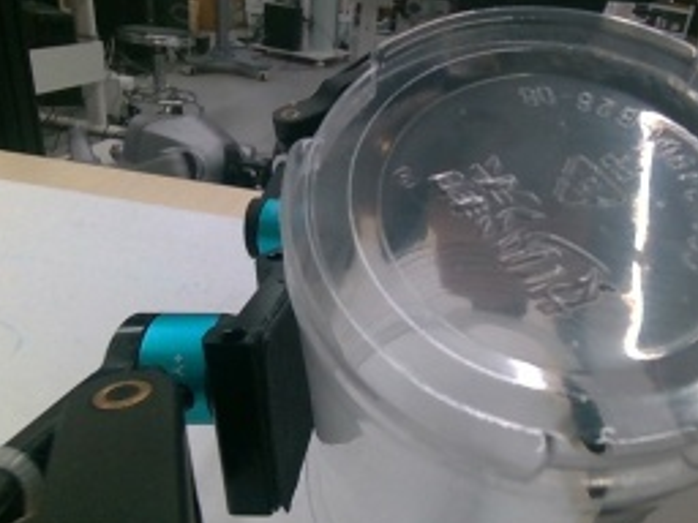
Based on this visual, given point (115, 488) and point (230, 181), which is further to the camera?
point (230, 181)

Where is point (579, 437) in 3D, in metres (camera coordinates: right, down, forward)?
(0.027, 0.020, 0.065)

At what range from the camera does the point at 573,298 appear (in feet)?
0.239

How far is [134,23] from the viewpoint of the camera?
3354mm

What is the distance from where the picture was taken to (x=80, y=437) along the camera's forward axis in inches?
2.63

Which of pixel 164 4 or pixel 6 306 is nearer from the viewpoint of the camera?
pixel 6 306

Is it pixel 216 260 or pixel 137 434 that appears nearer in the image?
pixel 137 434

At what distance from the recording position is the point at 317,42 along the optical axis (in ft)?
15.180

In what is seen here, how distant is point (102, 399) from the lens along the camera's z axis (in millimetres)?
73

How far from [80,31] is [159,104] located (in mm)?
416

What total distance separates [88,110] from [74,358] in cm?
269.6

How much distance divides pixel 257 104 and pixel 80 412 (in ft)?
11.753

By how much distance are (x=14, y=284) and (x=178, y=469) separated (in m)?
0.407

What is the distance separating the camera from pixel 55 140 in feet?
8.213

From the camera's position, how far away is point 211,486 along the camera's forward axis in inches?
10.88

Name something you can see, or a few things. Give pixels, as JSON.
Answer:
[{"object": "cup", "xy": [568, 251]}]

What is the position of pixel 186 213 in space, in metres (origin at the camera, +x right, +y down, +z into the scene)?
(-0.139, -0.041, 0.548)

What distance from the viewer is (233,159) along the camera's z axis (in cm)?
211.6
